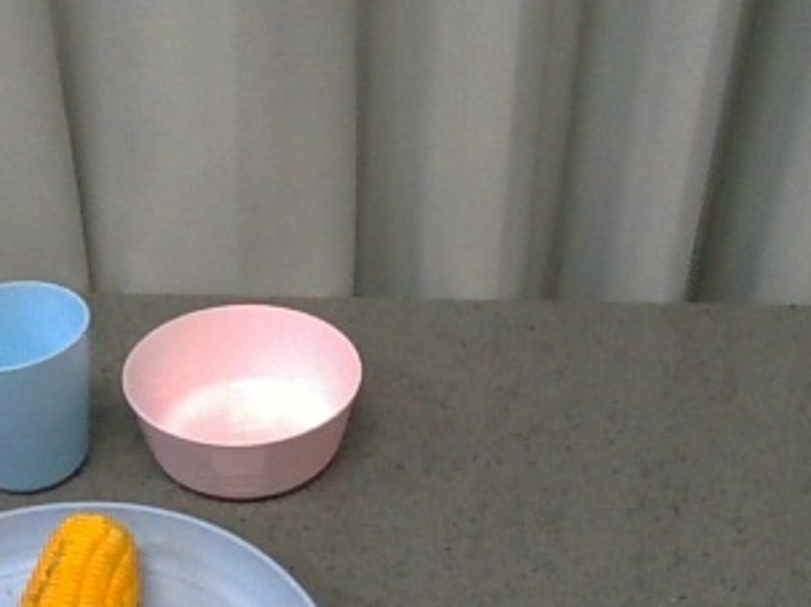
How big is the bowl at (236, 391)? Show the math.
Physical span ≈ 11.2 cm
Edge pixels: (129, 402), (351, 402)
Span in pixels = 351 - 129 = 222 px
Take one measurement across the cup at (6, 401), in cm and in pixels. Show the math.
Physical span ≈ 10.2 cm
Edge pixels: (6, 284), (6, 490)
Span in pixels = 490 - 284 = 206 px
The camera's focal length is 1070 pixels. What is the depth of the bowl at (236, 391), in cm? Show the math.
Depth = focal length · physical span / span in pixels = 1070 · 11.2 / 222 = 54.0 cm
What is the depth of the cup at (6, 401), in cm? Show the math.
Depth = focal length · physical span / span in pixels = 1070 · 10.2 / 206 = 53.0 cm
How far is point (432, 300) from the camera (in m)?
0.682
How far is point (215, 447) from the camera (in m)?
0.488
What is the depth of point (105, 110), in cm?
63.9
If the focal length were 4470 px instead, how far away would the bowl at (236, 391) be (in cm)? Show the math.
Depth = focal length · physical span / span in pixels = 4470 · 11.2 / 222 = 225.5 cm
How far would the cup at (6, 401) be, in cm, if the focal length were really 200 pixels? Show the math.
Depth = focal length · physical span / span in pixels = 200 · 10.2 / 206 = 9.9 cm
